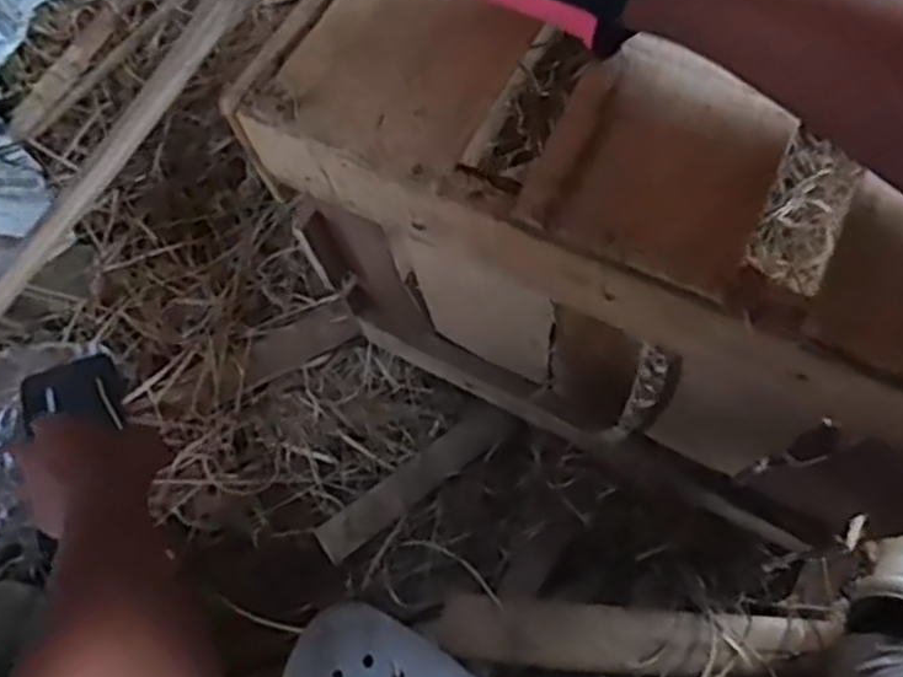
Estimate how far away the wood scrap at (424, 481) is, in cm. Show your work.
Endpoints: (322, 551), (505, 412)
Real span ≈ 18.9 cm
Span in the image = √((505 − 322)² + (551 − 412)²) = 230 px
Focal length ≈ 830 px
Distance from the camera = focal length × real span ÷ span in the image = 830 × 18.9 ÷ 230 = 68.2 cm
